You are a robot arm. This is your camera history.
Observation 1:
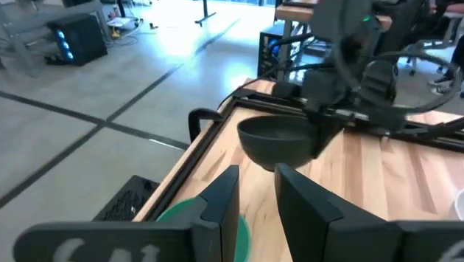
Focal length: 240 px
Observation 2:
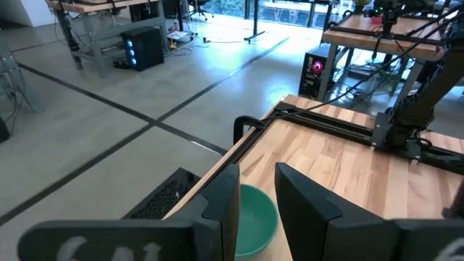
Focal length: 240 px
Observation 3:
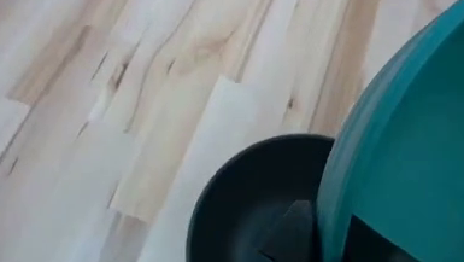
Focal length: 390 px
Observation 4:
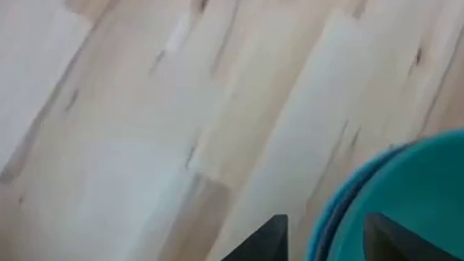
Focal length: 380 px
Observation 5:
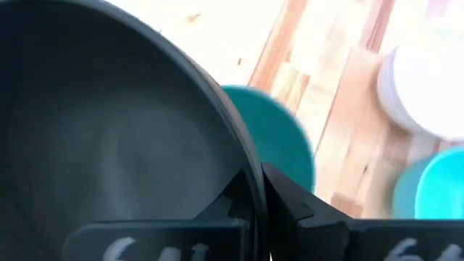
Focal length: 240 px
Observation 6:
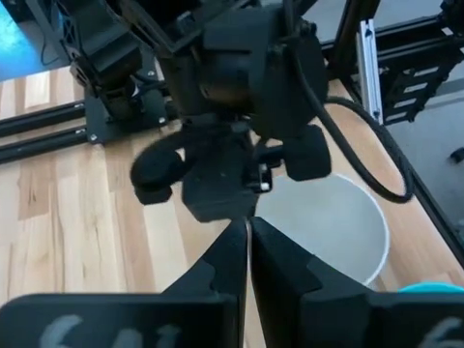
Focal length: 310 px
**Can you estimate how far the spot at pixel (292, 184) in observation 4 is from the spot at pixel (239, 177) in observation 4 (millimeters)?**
35 mm

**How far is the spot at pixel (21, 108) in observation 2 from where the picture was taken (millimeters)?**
2414 mm

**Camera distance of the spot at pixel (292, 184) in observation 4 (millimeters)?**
248 mm

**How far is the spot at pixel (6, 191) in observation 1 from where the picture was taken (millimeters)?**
1480 mm

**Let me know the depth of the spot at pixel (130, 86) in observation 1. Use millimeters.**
2492 mm

